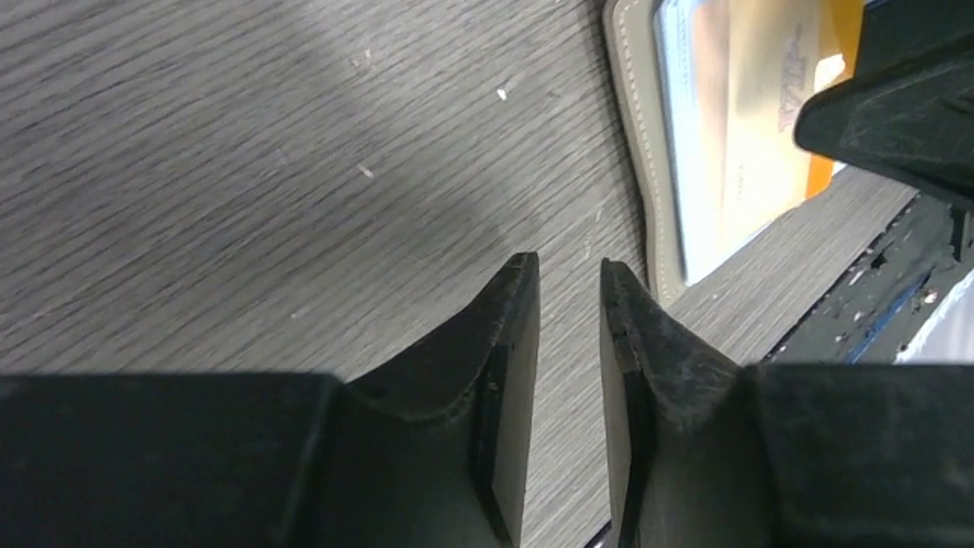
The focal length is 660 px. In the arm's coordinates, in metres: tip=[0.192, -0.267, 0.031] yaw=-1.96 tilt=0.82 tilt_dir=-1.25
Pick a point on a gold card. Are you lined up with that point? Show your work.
Gold card: pixel (797, 0)
Where the gripper would land if it went straight down: (511, 238)
Gap right in the picture ≈ 0.085 m
Gap up in the picture ≈ 0.054 m
Picture right, in the arm's axes = (cos(yaw), sin(yaw)) = (cos(-1.96), sin(-1.96)) = (-0.379, -0.925)
Picture up, in the arm's axes = (-sin(yaw), cos(yaw)) = (0.925, -0.379)
Move = gap right * picture right + gap up * picture up = 0.085 * (-0.379, -0.925) + 0.054 * (0.925, -0.379) = (0.018, -0.099) m
Target = tip + move = (0.192, -0.267) + (0.018, -0.099) = (0.210, -0.366) m
Length of the move = sqrt(0.018^2 + (-0.099)^2) = 0.101 m
Lined up (within 0.02 m)? 0.101 >= 0.02, so no
